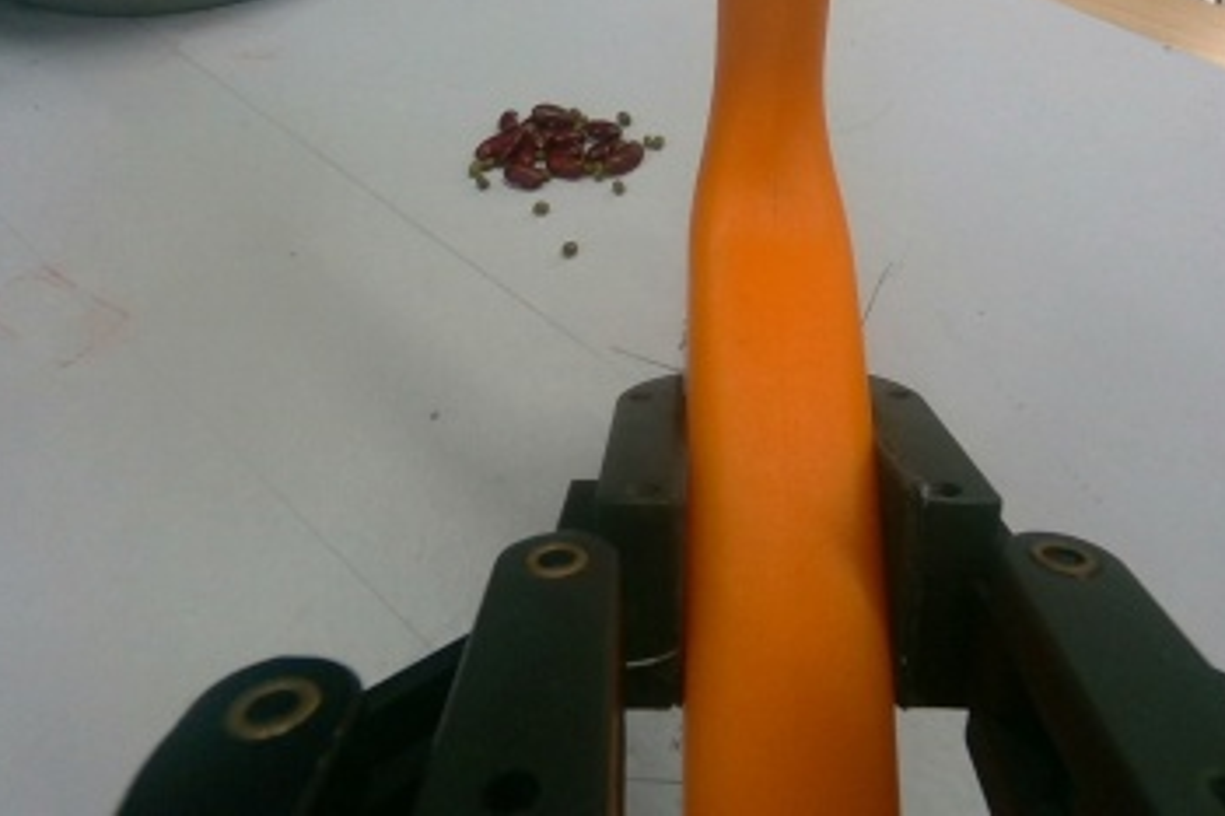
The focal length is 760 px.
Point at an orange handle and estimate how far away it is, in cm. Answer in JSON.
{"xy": [792, 744], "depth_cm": 7.6}
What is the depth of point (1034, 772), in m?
0.067
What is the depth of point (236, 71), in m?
0.308
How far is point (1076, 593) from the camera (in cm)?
6.6
